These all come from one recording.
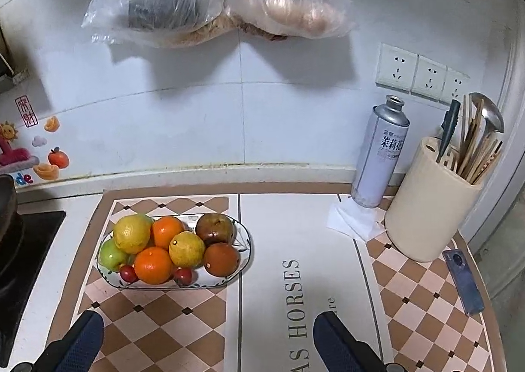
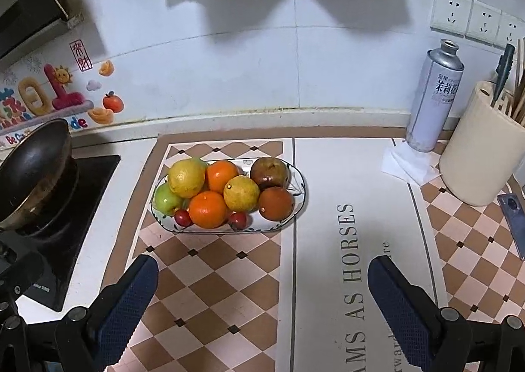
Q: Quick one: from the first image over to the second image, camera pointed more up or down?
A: down
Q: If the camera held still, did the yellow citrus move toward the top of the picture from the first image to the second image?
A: yes
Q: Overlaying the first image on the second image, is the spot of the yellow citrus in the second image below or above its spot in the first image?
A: above
